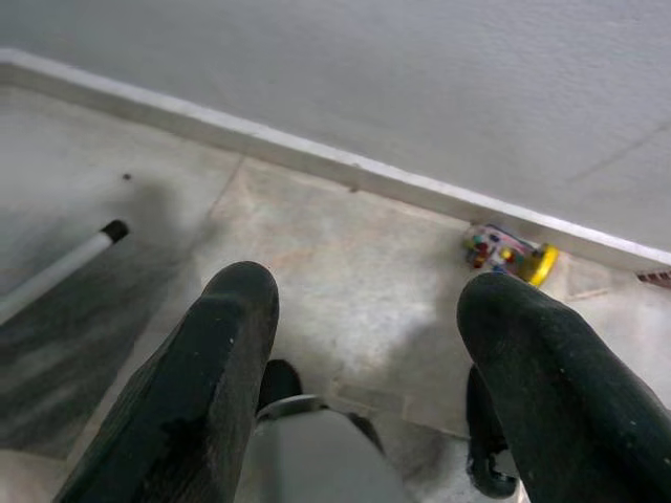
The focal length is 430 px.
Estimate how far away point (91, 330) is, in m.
0.602
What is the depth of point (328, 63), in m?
0.398
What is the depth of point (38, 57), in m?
0.555
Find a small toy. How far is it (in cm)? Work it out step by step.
Location: (493, 246)
Edge pixels: (464, 240), (551, 269)
Size in the image = sqrt((551 - 464)**2 + (269 - 240)**2) = 92 px
Real size ~ 13.3 cm
Distance from the camera = focal length * real size / size in the image = 430 * 13.3 / 92 = 62.2 cm
